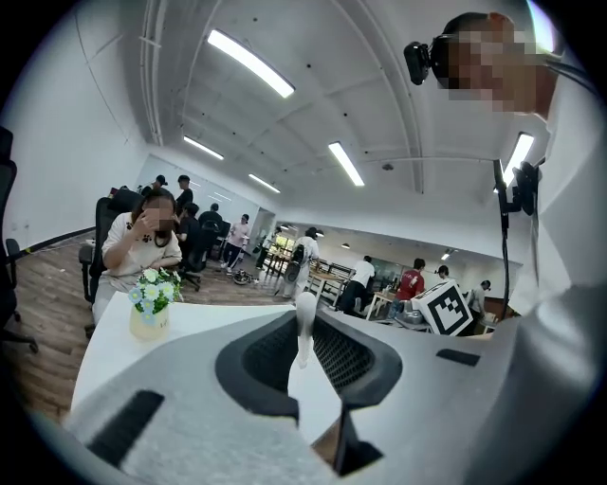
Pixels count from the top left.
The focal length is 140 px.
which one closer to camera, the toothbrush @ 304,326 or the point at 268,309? The nearer one is the toothbrush @ 304,326.
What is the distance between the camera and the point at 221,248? Its depth is about 436 centimetres.
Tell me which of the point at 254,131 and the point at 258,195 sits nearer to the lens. Pretty sure it's the point at 254,131.
